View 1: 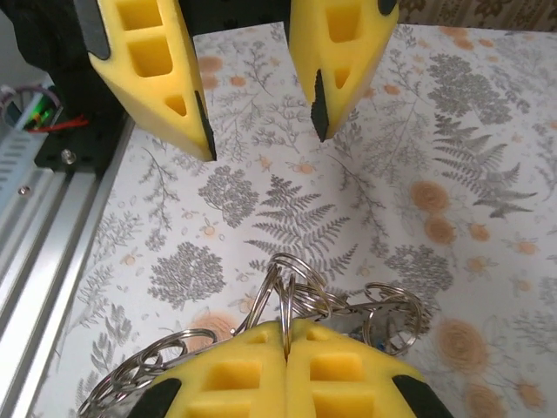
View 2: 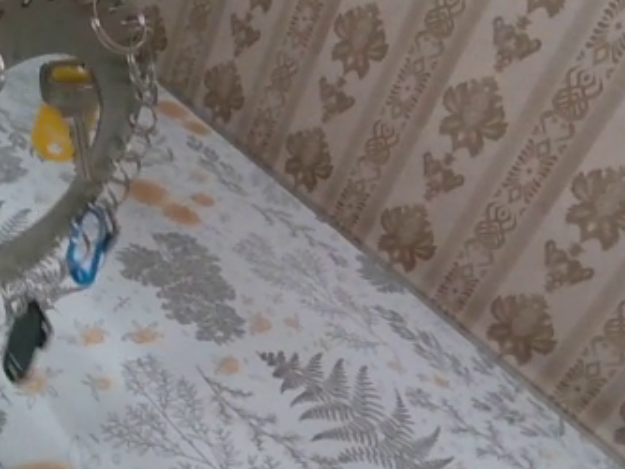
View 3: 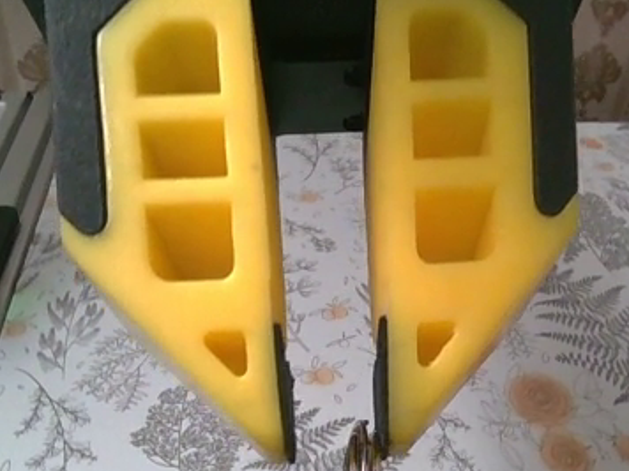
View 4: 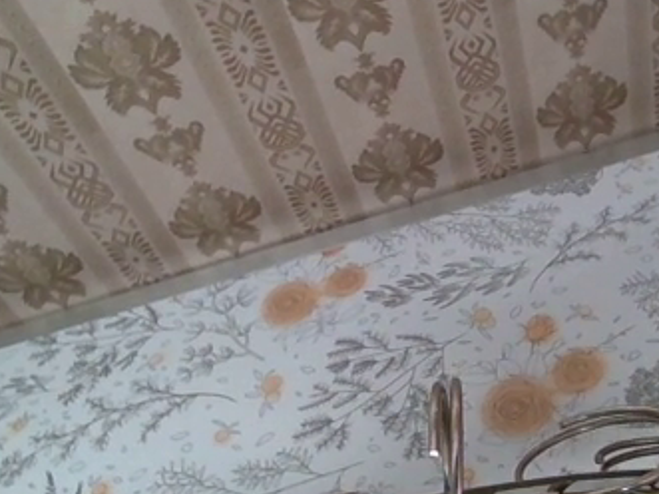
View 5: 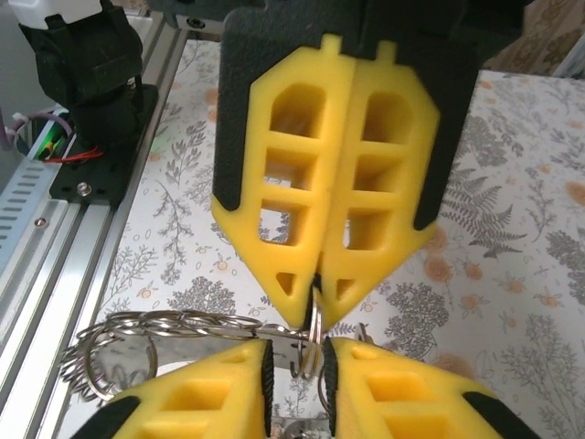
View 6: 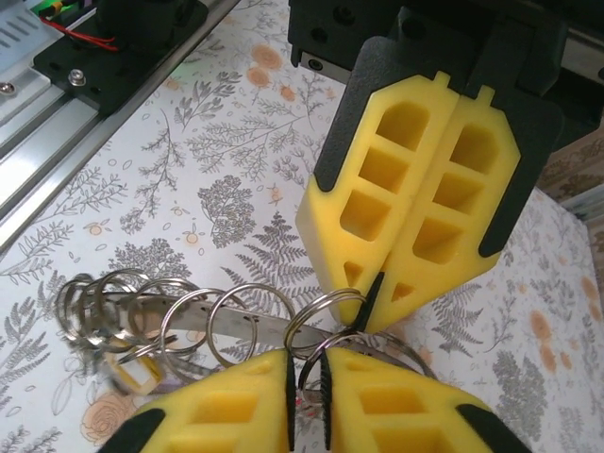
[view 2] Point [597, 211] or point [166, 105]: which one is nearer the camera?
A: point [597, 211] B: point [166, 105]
A
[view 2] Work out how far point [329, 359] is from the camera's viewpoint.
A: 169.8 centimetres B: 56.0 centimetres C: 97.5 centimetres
B
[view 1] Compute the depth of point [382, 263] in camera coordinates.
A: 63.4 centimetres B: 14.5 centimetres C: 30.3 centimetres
C
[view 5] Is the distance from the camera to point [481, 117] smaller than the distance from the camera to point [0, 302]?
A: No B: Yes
A
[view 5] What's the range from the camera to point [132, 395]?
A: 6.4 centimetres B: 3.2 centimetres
A
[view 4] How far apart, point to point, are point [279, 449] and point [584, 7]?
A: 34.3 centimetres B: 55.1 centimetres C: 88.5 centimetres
A
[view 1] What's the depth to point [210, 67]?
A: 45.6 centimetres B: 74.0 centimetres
A
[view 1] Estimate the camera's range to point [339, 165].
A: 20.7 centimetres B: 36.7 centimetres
B
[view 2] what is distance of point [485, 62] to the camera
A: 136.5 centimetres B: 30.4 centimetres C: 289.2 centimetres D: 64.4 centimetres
D
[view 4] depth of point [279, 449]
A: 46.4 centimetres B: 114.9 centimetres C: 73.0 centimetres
A
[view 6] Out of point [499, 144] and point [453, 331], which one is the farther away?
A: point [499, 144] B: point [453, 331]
B
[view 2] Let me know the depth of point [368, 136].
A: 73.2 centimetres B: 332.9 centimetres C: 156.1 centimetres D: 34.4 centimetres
A
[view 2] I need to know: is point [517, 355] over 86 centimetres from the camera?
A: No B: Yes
A
